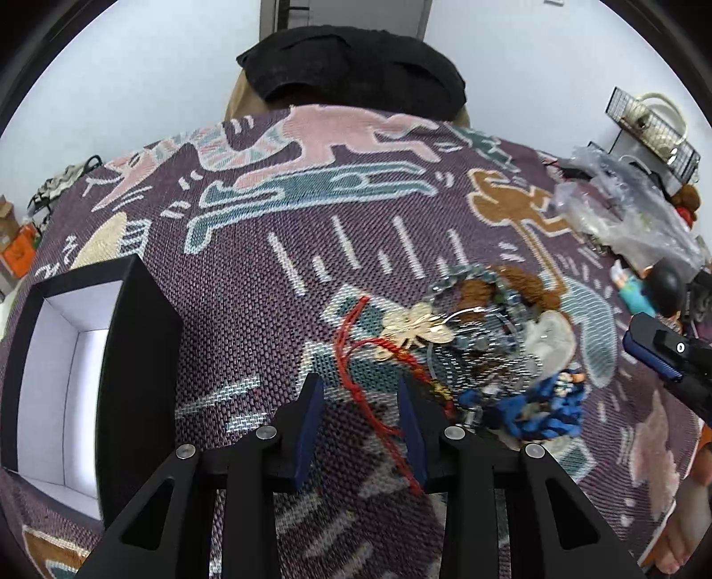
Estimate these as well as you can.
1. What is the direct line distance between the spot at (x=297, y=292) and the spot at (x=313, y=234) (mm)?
approximately 52 millimetres
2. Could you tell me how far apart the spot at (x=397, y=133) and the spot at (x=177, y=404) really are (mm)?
approximately 366 millimetres
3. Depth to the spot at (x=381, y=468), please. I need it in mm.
approximately 111 millimetres
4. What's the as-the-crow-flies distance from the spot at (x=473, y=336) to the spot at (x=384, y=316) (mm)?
approximately 52 millimetres
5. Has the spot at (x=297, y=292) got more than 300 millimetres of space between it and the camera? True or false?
false
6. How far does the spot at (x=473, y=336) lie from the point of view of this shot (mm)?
approximately 132 millimetres
